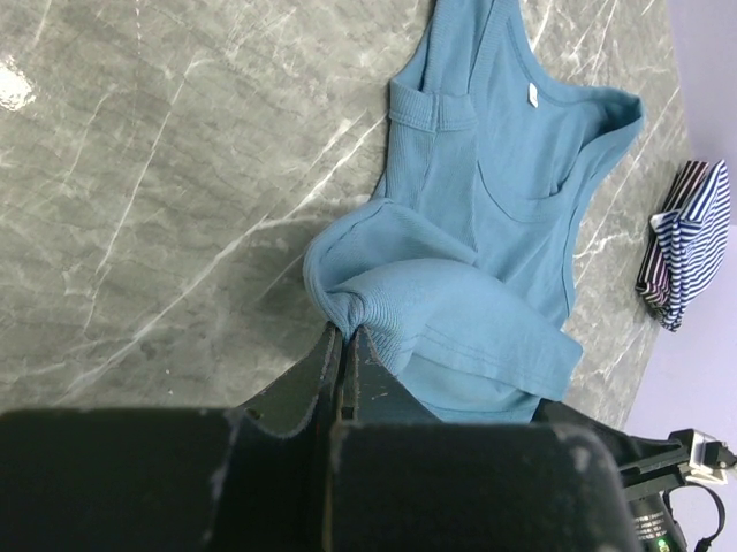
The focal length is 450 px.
What is the distance between the camera and the spot at <291, 32>, in cm? Format: JSON
=> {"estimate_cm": 21.1}
How far from the camera would you say the spot at <728, 347> is, in cm? Format: JSON
=> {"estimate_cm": 72.4}
How much distance separates the camera from the spot at <37, 514>, in cm? Format: JSON
=> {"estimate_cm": 2.9}
The spot at <23, 200> is how far from the camera, in cm? Format: JSON
=> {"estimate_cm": 15.6}
Depth reading at the spot at <344, 199>, in cm? Format: JSON
=> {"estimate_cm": 25.2}
